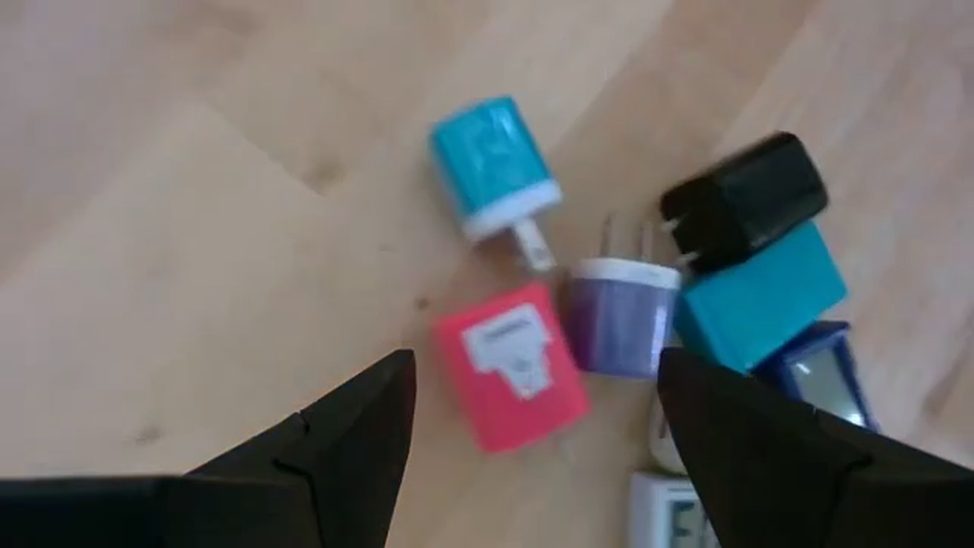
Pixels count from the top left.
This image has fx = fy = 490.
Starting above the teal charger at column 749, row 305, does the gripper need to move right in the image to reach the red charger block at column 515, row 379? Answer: No.
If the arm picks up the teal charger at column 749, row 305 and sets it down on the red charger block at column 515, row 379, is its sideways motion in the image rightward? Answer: No.
